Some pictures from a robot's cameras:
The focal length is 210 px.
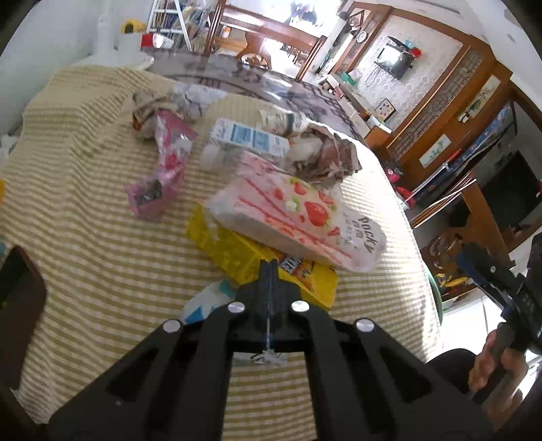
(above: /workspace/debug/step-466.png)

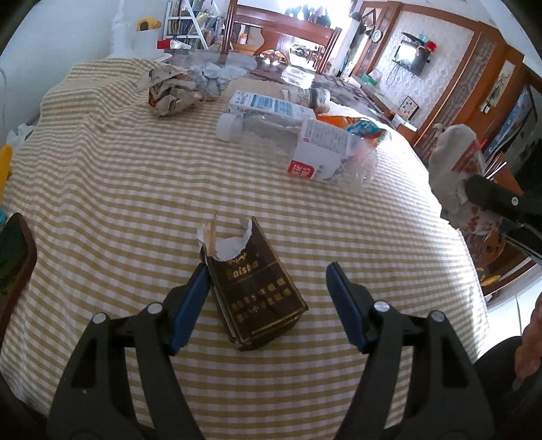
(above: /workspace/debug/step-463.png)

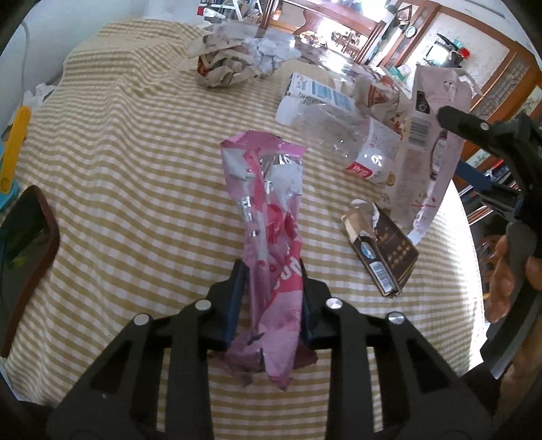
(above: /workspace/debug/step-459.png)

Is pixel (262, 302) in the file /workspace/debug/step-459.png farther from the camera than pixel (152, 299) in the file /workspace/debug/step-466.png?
Nope.

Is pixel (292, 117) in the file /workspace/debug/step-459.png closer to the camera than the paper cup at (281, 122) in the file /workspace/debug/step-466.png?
Yep.

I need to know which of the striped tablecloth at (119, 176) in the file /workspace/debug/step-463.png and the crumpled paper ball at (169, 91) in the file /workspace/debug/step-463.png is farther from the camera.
The crumpled paper ball.

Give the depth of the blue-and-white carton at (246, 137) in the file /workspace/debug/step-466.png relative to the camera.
Approximately 25.9 centimetres.

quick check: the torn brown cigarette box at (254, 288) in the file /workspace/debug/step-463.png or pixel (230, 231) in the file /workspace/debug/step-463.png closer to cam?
The torn brown cigarette box at (254, 288) in the file /workspace/debug/step-463.png.

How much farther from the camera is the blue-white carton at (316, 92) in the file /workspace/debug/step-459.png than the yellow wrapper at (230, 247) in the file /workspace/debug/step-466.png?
4.7 centimetres.

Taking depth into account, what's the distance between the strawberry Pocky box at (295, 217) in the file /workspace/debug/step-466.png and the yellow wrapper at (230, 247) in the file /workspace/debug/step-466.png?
Approximately 5.3 centimetres.

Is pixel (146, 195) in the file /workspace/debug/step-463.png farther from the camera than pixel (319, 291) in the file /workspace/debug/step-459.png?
Yep.

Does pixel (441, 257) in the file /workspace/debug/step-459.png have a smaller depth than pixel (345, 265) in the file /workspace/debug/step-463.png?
Nope.

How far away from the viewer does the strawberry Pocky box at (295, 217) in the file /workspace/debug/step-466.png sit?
Approximately 15.1 centimetres.

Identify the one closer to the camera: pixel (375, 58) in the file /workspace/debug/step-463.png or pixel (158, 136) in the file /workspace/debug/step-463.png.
Pixel (158, 136) in the file /workspace/debug/step-463.png.

